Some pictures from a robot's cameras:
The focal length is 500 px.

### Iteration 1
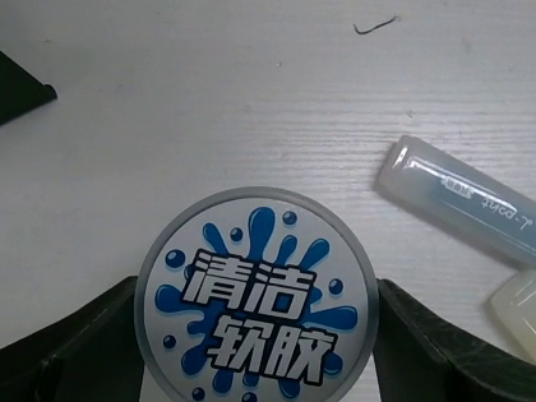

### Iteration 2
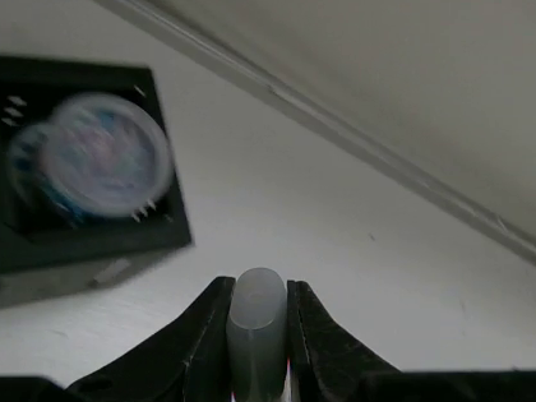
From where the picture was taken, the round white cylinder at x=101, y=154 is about 25 cm away.
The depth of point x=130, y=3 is 47 cm.
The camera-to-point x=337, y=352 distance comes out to 9 cm.
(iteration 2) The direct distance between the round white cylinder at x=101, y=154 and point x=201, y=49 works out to 28 cm.
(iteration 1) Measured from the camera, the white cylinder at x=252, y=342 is 13 cm away.
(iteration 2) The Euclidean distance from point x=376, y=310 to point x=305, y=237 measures 11 cm.
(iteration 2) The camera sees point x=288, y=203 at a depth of 49 cm.
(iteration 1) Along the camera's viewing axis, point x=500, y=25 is 21 cm out.
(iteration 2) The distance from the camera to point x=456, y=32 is 44 cm.
